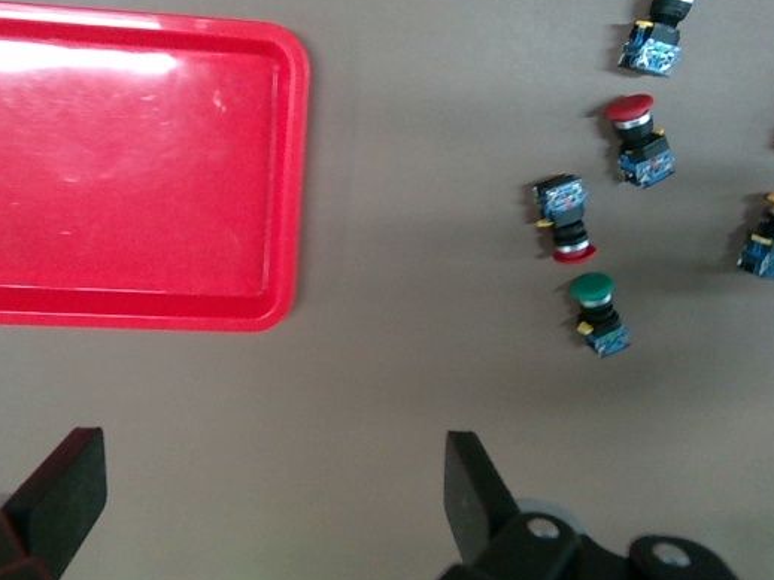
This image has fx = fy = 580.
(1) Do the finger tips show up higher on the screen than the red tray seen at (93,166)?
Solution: No
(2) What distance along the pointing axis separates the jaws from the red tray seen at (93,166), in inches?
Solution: Roughly 13.5 in
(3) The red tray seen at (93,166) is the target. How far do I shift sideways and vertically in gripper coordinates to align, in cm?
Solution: Left: 17.9 cm and up: 10.2 cm
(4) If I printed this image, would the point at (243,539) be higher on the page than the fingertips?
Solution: No
